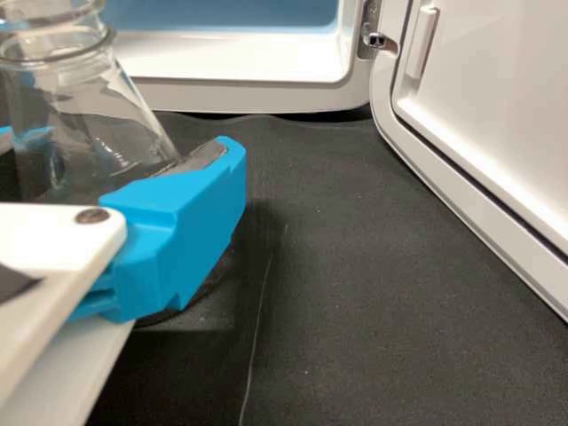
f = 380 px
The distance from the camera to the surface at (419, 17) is 194 mm.
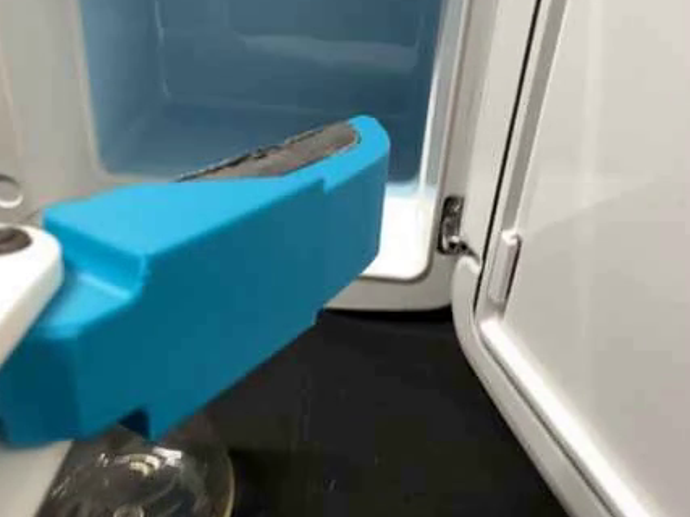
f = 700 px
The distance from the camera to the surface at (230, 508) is 281 mm.
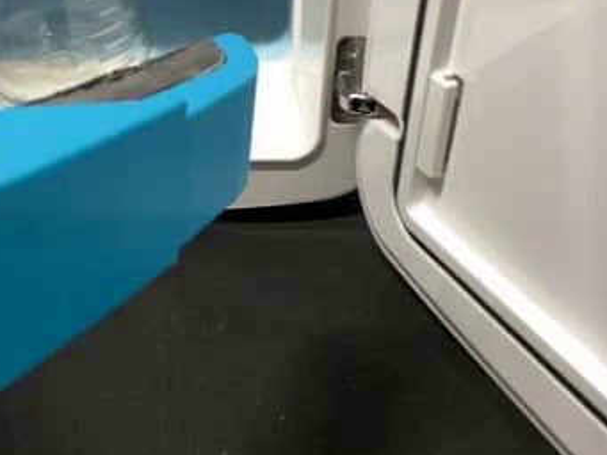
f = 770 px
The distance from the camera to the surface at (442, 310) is 266 mm.
